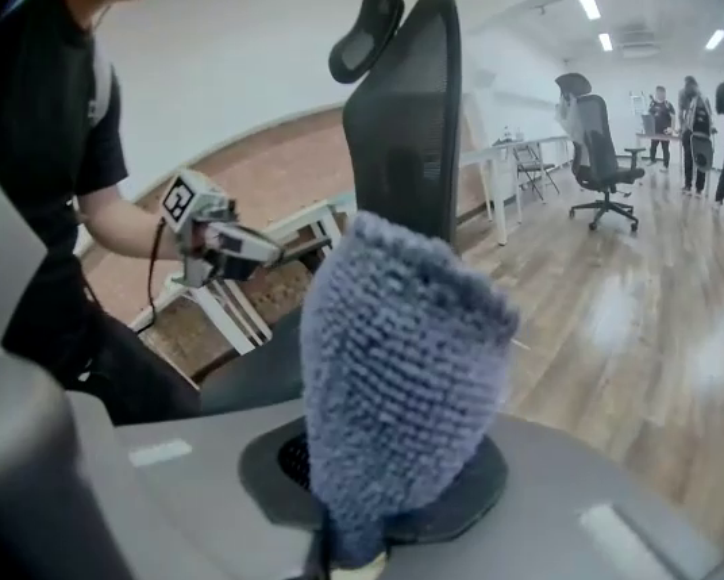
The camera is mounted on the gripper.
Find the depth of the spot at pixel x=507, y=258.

Depth: 1.272 meters.

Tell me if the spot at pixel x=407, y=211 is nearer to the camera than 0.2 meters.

No

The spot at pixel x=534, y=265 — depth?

That's 1.083 meters.

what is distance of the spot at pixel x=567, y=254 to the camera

0.999 meters, roughly.

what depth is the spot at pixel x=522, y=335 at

The depth is 0.757 meters.

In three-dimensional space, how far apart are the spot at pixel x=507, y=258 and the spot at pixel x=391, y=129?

Somewhere around 1.349 meters.

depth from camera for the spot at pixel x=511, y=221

It's roughly 1.746 meters from the lens.

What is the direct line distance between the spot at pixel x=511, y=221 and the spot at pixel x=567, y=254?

approx 0.896 meters

